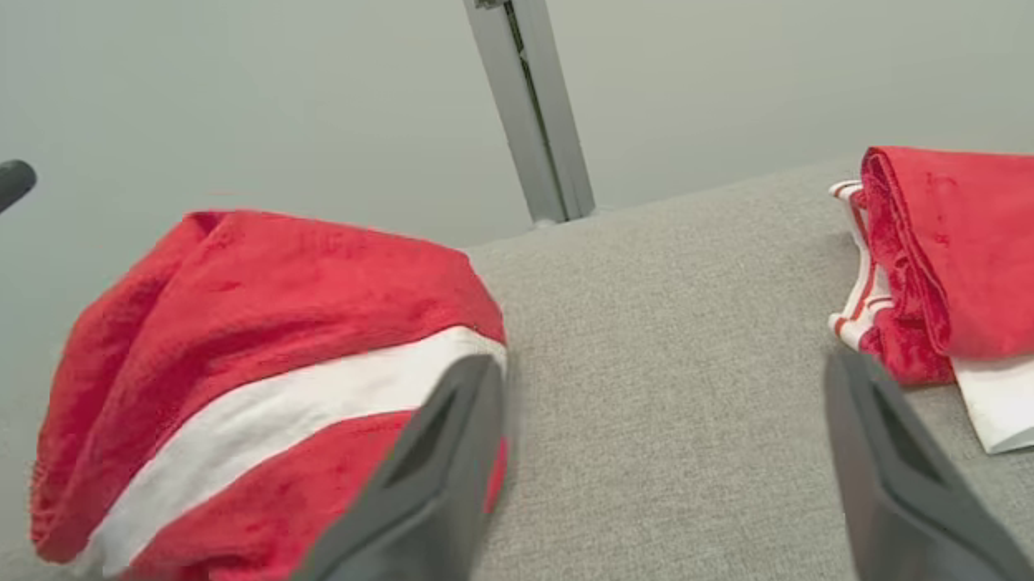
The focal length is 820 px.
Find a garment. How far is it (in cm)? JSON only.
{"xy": [254, 361], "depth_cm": 29.0}
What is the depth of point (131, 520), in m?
0.275
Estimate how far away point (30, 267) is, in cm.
88.6
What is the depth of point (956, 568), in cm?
7.6
